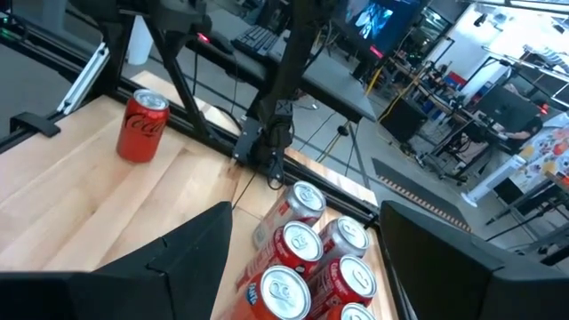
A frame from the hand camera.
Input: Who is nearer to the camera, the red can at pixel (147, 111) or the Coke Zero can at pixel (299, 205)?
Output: Coke Zero can
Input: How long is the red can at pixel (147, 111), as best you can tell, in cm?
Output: 12.7
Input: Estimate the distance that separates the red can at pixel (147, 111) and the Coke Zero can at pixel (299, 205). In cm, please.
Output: 28.1
